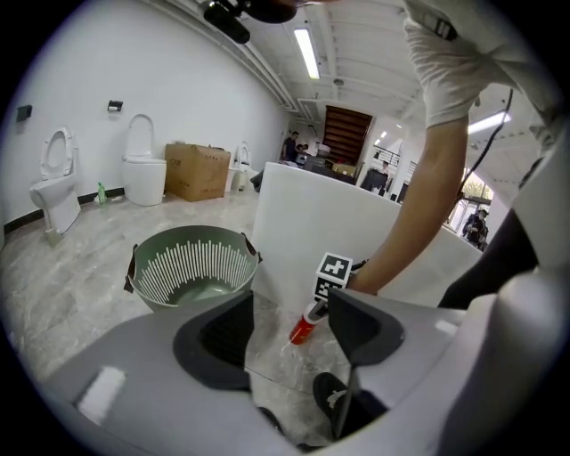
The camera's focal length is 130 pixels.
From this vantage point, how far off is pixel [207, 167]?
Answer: 1.4 metres.
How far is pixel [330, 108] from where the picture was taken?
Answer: 2.9 metres.
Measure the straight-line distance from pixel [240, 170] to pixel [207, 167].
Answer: 0.9 metres.
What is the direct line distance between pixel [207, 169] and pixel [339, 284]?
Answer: 1.7 metres.
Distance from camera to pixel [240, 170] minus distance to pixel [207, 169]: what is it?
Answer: 0.9 metres.
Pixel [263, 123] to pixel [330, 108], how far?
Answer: 1.9 metres.
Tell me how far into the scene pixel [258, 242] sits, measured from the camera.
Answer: 0.5 metres.
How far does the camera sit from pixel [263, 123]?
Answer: 2.9 metres.
